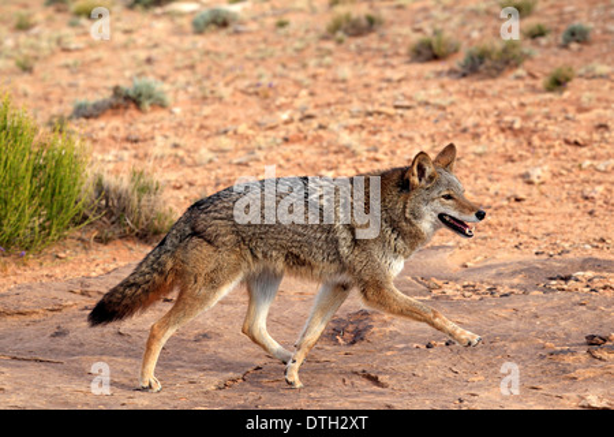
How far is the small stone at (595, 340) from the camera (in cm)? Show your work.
Edges: (584, 339), (608, 339)
Actual size ≈ 19.3 cm
Apparent size = 608 − 584 = 24 px
Focal length ≈ 720 px
Distance = focal length × actual size / apparent size = 720 × 19.3 / 24 = 579.0 cm
